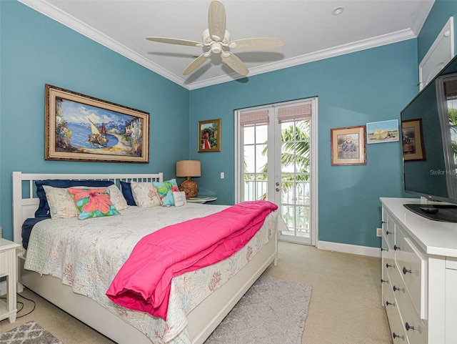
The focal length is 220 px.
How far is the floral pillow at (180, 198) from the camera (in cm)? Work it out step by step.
Endpoints: (179, 191), (179, 206)
Real span ≈ 20.9 cm
Span in pixels = 206 - 191 = 15 px
Distance = focal length · real span / span in pixels = 220 · 20.9 / 15 = 306.5 cm
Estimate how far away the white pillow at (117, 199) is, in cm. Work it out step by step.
Endpoints: (110, 185), (123, 210)
Real span ≈ 32.1 cm
Span in pixels = √((123 - 110)² + (210 - 185)²) = 28 px
Distance = focal length · real span / span in pixels = 220 · 32.1 / 28 = 252.2 cm
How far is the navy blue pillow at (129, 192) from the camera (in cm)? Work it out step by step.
Endpoints: (124, 181), (131, 205)
Real span ≈ 33.4 cm
Span in pixels = √((131 - 124)² + (205 - 181)²) = 25 px
Distance = focal length · real span / span in pixels = 220 · 33.4 / 25 = 293.9 cm
